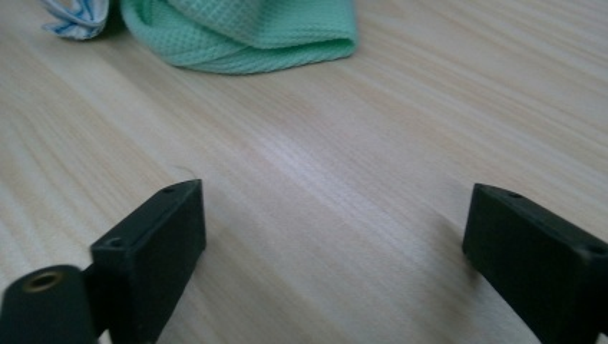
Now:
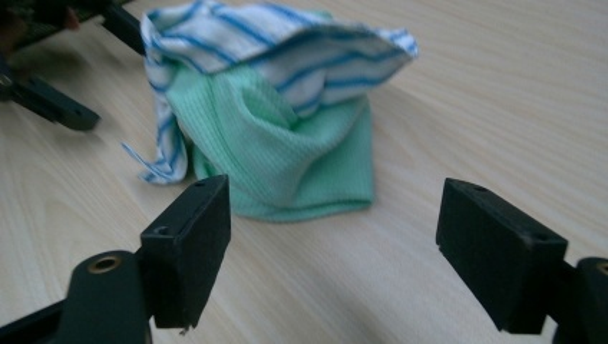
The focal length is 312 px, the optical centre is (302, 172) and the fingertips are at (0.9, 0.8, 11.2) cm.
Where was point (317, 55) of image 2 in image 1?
out of view
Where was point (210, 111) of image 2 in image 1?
out of view
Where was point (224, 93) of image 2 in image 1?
out of view
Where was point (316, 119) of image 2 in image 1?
out of view
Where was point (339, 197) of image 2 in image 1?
[313, 33]
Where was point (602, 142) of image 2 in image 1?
out of view
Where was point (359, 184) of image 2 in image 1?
[338, 19]
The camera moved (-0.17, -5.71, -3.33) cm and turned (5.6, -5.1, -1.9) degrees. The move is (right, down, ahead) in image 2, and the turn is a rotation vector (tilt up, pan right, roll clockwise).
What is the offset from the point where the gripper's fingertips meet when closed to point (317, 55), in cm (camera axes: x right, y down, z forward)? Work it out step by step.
In image 1: out of view, so can't triangulate
Estimated depth ≈ 13.7 cm
Right of the camera = (x − centre x) × depth ÷ focal length = (317 − 302) × 13.7 ÷ 312 = 0.7 cm
Down from the camera = (y − centre y) × depth ÷ focal length = (55 − 172) × 13.7 ÷ 312 = -5.1 cm
From the fingertips = (right, down, depth) − fingertips = (0.7, -5.1, 13.7) − (0.9, 0.8, 11.2) = (-0.2, -5.9, 2.5) cm
Between the fingers? no
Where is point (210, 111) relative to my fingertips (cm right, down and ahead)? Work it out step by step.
In image 1: out of view, so can't triangulate
Estimated depth ≈ 14.4 cm
Right of the camera = (x − centre x) × depth ÷ focal length = (210 − 302) × 14.4 ÷ 312 = -4.2 cm
Down from the camera = (y − centre y) × depth ÷ focal length = (111 − 172) × 14.4 ÷ 312 = -2.8 cm
From the fingertips = (right, down, depth) − fingertips = (-4.2, -2.8, 14.4) − (0.9, 0.8, 11.2) = (-5.1, -3.6, 3.2) cm
Between the fingers? no
